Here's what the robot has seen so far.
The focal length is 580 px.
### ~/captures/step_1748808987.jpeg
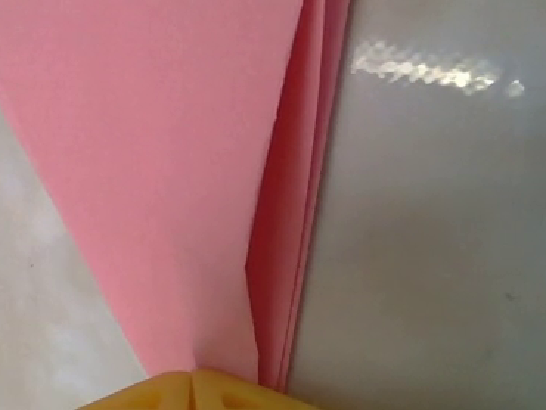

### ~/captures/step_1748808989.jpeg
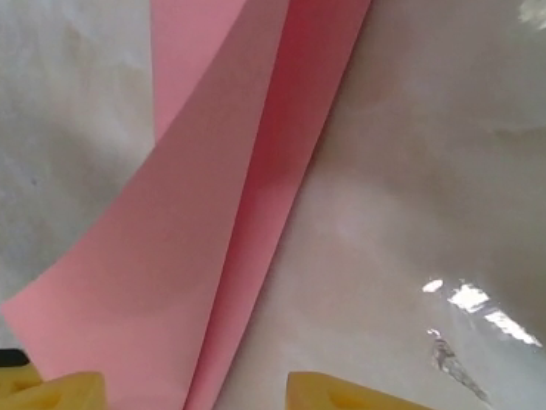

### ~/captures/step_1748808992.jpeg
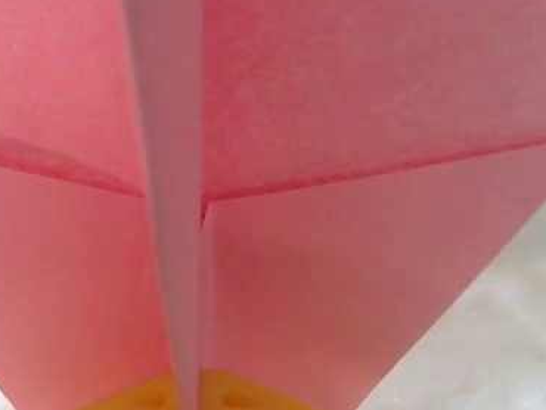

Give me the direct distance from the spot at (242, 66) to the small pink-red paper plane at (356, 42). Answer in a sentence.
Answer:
Measured point to point, the spot at (242, 66) and the small pink-red paper plane at (356, 42) are 21 mm apart.
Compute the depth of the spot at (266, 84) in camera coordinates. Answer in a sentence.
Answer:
In this image, the depth of the spot at (266, 84) is roughly 104 mm.
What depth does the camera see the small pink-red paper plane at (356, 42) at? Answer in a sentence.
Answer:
From the viewpoint of this photo, the small pink-red paper plane at (356, 42) is 106 mm away.
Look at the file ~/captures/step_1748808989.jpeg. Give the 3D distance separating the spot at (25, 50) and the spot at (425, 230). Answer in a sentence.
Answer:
The straight-line distance between the spot at (25, 50) and the spot at (425, 230) is 167 mm.
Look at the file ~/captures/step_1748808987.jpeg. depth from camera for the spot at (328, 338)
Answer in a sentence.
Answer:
From the lens, the spot at (328, 338) is about 81 mm away.
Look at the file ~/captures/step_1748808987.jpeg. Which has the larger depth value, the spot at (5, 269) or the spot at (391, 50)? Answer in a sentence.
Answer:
Of the pair the spot at (5, 269) and the spot at (391, 50), the one farther out is the spot at (5, 269).
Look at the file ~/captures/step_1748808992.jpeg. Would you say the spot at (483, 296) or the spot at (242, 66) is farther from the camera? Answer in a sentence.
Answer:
As for the spot at (483, 296) and the spot at (242, 66), the farther away is the spot at (483, 296).
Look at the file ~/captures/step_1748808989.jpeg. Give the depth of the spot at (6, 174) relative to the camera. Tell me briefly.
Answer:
The spot at (6, 174) sits 245 mm from the camera.
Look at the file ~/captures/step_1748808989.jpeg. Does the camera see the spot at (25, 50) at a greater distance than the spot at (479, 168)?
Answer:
Yes
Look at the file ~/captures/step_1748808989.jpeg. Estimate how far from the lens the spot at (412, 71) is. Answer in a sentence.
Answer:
The spot at (412, 71) lies at roughly 106 mm from the camera.
